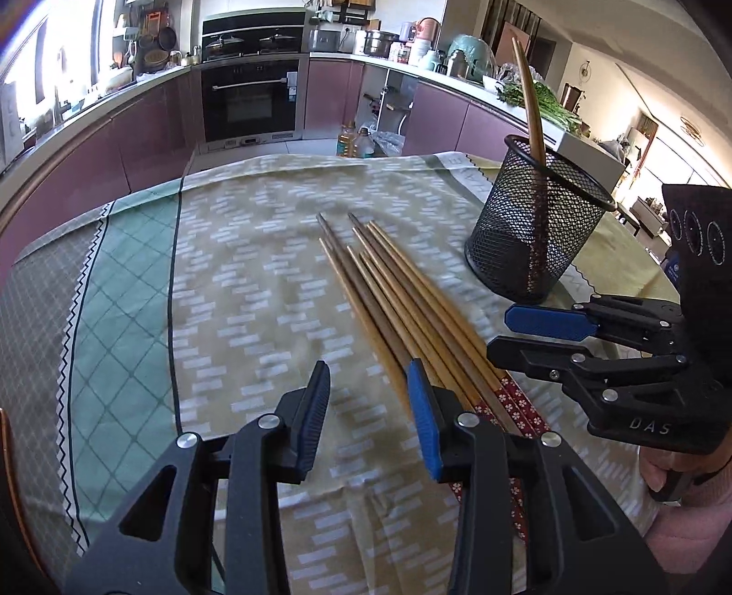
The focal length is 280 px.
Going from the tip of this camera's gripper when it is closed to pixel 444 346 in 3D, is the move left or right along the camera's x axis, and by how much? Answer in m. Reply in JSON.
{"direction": "right", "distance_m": 0.041}

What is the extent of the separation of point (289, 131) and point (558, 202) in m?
2.354

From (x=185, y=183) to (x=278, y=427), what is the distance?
0.241 metres

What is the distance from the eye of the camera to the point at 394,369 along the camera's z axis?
0.136m

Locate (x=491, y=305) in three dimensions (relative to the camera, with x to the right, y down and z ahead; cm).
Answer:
(8.1, 0.6, 17.5)

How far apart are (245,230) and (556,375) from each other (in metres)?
0.205

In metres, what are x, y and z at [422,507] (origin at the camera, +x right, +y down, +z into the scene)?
(0.023, 0.091, 0.095)

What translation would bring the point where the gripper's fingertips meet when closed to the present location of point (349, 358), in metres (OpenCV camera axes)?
(-0.009, -0.004, 0.007)

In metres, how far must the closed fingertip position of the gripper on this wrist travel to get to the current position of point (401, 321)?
0.037

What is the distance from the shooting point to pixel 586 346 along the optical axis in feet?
0.524

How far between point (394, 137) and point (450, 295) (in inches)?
62.81

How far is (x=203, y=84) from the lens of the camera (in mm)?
1327

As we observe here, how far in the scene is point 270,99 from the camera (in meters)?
1.664

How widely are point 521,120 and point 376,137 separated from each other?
1061mm

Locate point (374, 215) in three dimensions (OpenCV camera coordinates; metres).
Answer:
(0.004, -0.063, 0.215)

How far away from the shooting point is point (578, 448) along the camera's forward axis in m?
0.114

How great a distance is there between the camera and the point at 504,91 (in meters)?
0.676

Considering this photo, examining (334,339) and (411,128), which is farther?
(411,128)

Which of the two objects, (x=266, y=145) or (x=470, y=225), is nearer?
(x=470, y=225)

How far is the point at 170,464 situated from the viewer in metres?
0.052

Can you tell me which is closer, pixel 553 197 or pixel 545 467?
pixel 545 467

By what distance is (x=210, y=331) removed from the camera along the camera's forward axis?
0.433 feet

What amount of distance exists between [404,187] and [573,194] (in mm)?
165

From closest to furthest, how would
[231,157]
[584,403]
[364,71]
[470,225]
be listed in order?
[584,403] → [470,225] → [364,71] → [231,157]

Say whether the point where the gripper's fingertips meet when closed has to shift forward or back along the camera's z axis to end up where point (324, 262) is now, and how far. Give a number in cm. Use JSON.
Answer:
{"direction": "forward", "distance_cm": 4.6}

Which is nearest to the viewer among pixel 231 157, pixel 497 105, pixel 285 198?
pixel 285 198

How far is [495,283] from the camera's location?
0.598 feet
